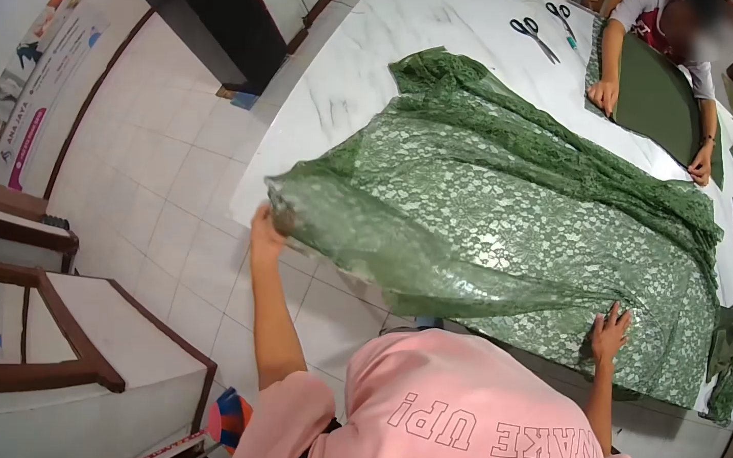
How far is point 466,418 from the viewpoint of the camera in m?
0.20

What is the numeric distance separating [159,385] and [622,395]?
1621 mm

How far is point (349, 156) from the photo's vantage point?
2.355 ft

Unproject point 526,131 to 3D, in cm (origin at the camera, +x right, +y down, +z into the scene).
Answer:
(36.8, -23.5, 64.1)

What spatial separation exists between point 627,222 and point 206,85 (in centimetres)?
235.4

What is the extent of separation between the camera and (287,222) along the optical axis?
628 millimetres

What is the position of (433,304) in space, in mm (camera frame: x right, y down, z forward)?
(131, 148, 594)

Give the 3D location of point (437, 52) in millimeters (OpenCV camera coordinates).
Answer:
(180, -476, 729)

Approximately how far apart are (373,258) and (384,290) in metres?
0.07

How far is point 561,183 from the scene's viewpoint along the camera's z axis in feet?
2.00

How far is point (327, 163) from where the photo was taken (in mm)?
710

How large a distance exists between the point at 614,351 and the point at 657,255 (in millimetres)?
307

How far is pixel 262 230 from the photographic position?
1.889 feet

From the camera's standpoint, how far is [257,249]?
1.826 feet

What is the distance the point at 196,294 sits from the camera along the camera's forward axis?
1.59 metres

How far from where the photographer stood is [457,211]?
65.4cm

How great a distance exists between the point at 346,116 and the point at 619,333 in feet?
2.68

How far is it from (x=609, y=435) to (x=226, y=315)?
5.618 feet
